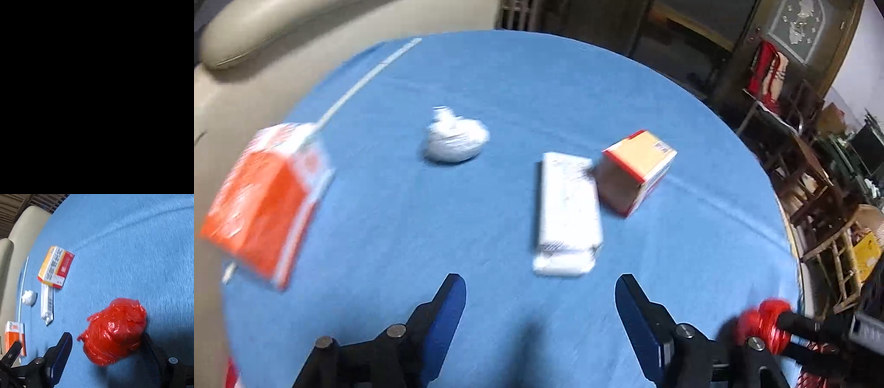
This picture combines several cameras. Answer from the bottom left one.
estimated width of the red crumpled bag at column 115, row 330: 5.1 centimetres.
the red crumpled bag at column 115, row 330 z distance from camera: 10.8 centimetres.
